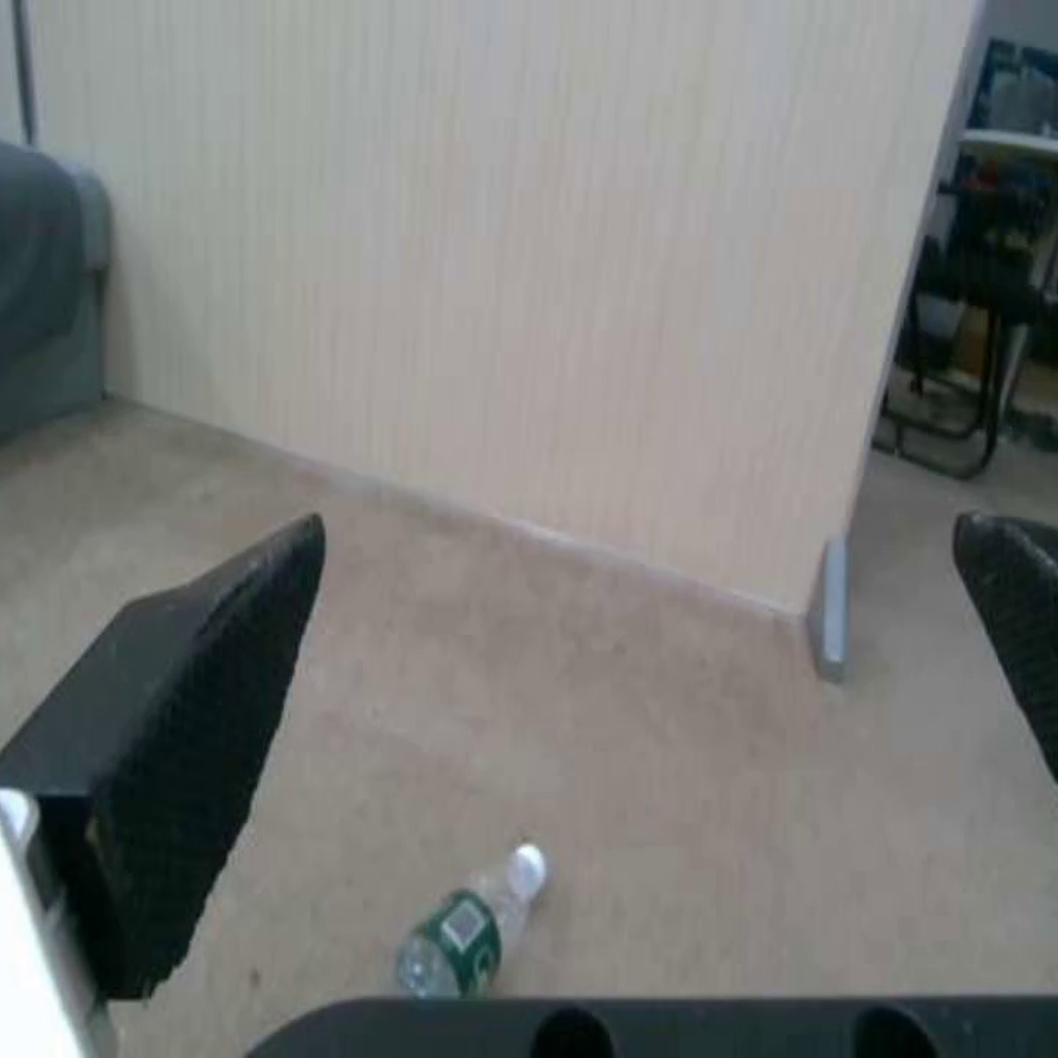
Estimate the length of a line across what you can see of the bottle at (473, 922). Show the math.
Real size: about 6.7 cm
Endpoints: (442, 902), (513, 949)
Size in the image = sqrt((513 - 442)^2 + (949 - 902)^2) = 85 px
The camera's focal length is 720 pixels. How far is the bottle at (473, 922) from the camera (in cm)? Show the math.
Depth = focal length * real size / size in the image = 720 * 6.7 / 85 = 56.8 cm
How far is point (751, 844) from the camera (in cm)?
72.7
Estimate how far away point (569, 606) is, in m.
1.021
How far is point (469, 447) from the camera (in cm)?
117.3
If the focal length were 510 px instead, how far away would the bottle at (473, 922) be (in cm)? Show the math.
Depth = focal length * real size / size in the image = 510 * 6.7 / 85 = 40.2 cm
